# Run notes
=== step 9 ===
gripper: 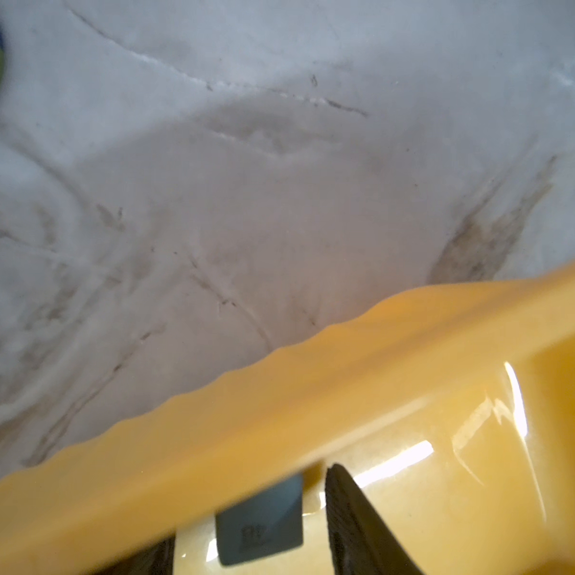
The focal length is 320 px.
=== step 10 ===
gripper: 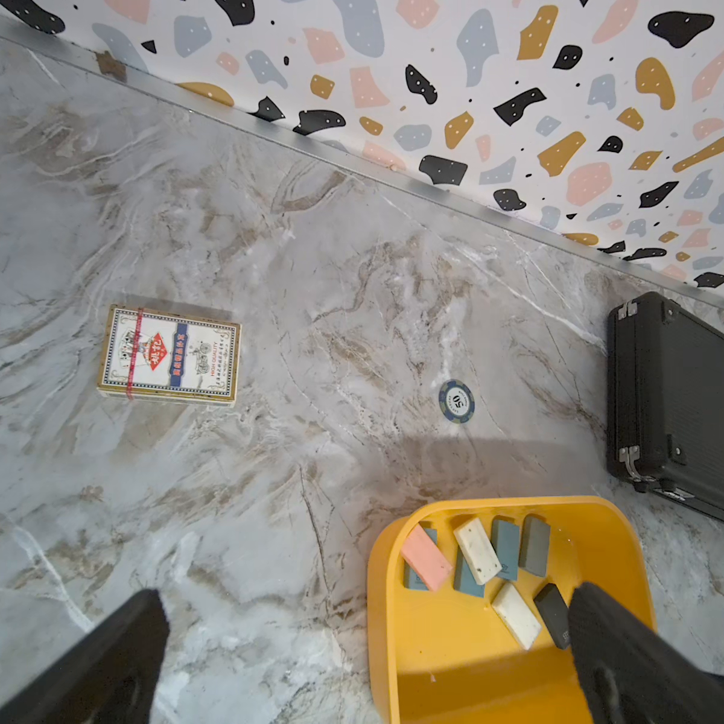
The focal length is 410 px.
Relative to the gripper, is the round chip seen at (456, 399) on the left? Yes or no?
No
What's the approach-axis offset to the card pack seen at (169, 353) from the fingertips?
Roughly 20.3 cm ahead of the tips.
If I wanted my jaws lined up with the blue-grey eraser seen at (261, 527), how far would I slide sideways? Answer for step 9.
Approximately 0.2 cm to the right.
